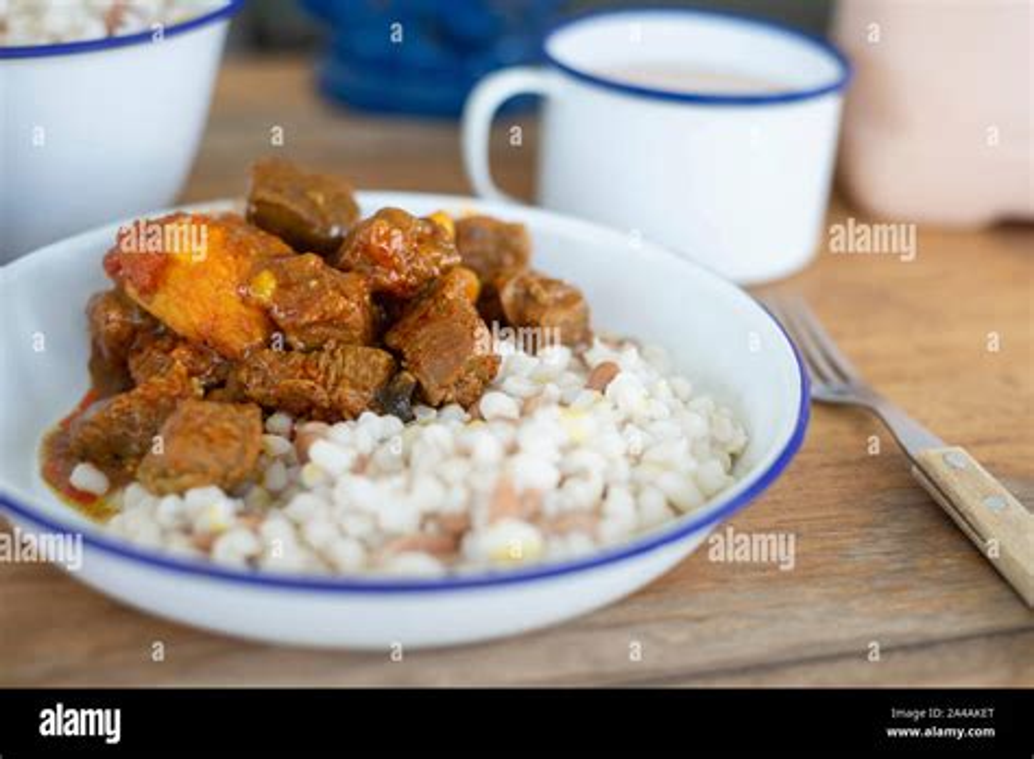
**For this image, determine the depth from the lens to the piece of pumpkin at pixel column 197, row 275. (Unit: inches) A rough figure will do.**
22in

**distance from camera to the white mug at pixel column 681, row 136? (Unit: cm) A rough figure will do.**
66cm

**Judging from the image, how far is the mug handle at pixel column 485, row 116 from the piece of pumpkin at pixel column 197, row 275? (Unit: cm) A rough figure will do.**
16cm

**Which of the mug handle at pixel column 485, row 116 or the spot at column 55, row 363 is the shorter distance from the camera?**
the spot at column 55, row 363

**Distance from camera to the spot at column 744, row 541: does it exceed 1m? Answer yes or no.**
no

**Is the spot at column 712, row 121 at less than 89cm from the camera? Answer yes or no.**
yes

